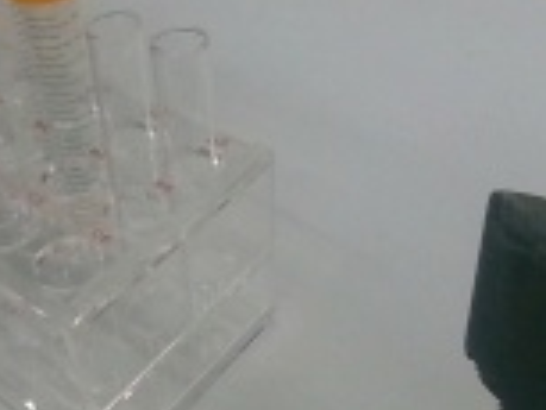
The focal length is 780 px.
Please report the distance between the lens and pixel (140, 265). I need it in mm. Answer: That's 186 mm.
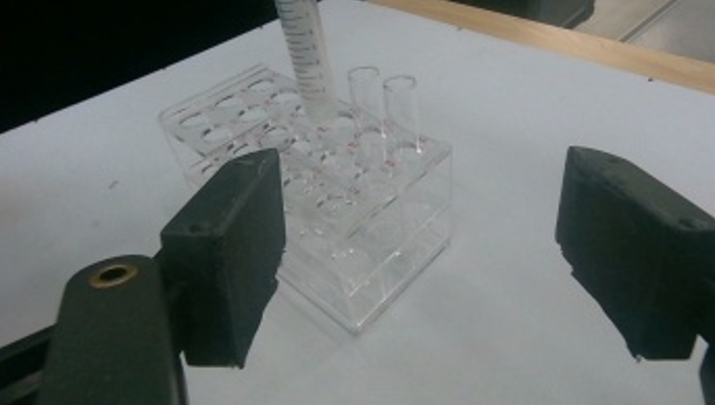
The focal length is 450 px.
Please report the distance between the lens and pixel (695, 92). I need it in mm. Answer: That's 346 mm.
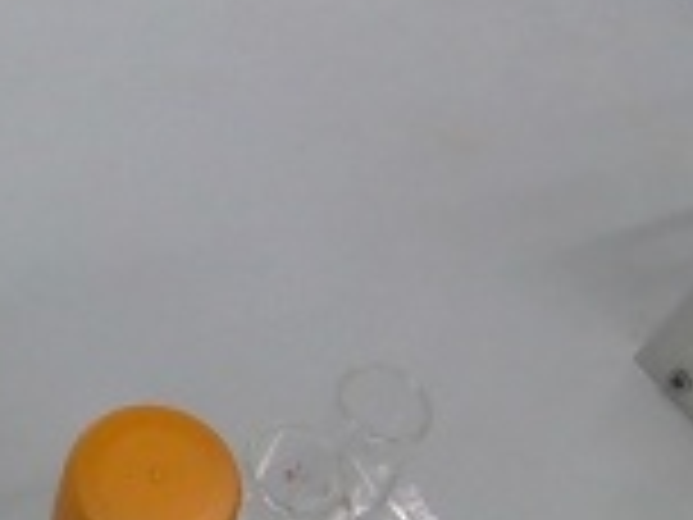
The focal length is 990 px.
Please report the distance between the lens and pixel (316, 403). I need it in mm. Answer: That's 286 mm.
